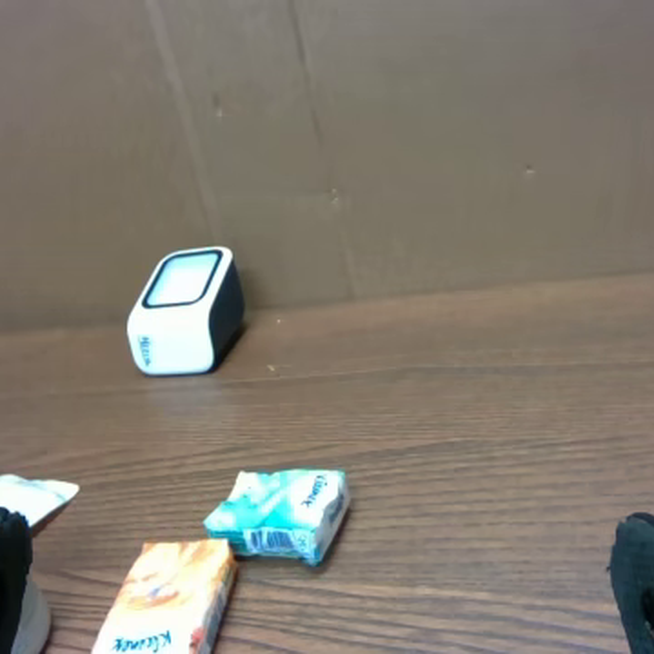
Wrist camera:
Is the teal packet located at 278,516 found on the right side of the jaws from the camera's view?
No

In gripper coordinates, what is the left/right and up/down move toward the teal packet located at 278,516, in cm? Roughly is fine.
Shift 3 centimeters to the left and 16 centimeters down.

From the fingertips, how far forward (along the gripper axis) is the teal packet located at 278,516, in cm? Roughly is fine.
18 centimeters from the fingertips.

